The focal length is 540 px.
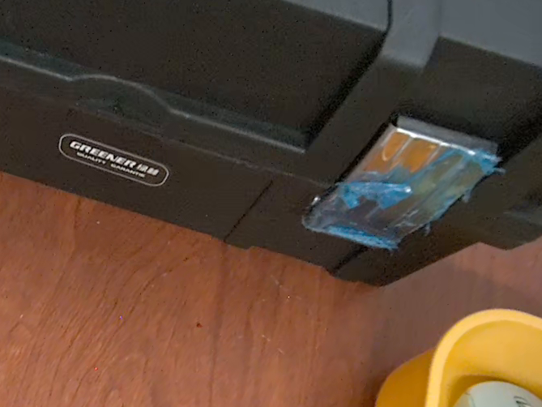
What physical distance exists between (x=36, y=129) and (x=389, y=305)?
0.807 feet

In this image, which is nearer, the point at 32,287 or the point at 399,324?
the point at 32,287

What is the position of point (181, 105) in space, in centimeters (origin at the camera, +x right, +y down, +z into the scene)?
(-4.1, -4.0, 25.0)

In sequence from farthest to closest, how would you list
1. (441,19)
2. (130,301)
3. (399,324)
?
(399,324)
(130,301)
(441,19)

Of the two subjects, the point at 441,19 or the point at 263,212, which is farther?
the point at 263,212

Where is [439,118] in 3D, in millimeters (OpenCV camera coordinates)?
(61, -29, 259)

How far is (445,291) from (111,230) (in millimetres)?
222

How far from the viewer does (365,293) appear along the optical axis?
386mm

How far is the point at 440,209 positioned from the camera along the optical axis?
11.30 inches

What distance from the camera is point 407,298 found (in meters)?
0.397

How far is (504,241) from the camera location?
1.007 ft

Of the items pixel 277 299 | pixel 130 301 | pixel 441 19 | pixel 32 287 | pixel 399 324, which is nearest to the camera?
pixel 441 19

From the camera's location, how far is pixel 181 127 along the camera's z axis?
255mm

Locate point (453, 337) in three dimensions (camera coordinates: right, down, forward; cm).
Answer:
(8.7, 6.7, 32.0)

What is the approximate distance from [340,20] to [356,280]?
19.5 cm

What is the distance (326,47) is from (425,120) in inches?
2.13

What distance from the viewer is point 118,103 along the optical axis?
0.814 feet

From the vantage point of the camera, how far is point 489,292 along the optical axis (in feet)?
1.398

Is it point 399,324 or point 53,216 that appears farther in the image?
point 399,324

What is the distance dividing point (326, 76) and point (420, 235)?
0.106m

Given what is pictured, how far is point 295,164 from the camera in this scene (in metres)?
0.268

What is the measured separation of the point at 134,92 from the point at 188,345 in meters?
0.148

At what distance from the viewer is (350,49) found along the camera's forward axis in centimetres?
23.0
